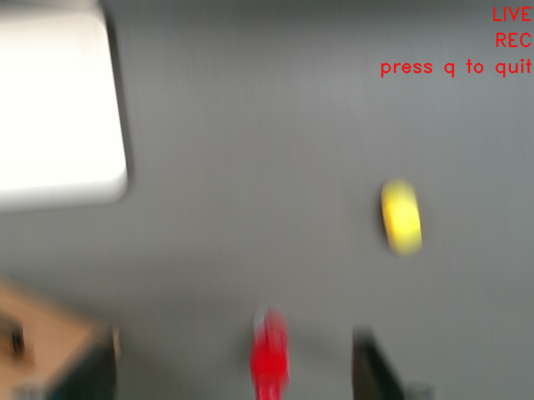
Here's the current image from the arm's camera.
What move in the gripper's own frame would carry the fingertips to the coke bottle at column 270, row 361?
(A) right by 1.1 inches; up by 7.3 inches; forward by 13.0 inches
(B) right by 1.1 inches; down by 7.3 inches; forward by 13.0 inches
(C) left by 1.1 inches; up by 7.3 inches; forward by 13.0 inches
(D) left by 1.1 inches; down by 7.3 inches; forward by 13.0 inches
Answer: B
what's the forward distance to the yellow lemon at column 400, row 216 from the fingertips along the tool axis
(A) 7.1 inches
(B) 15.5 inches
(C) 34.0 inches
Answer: B
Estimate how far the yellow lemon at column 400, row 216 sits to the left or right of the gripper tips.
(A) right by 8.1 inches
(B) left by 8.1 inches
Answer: A
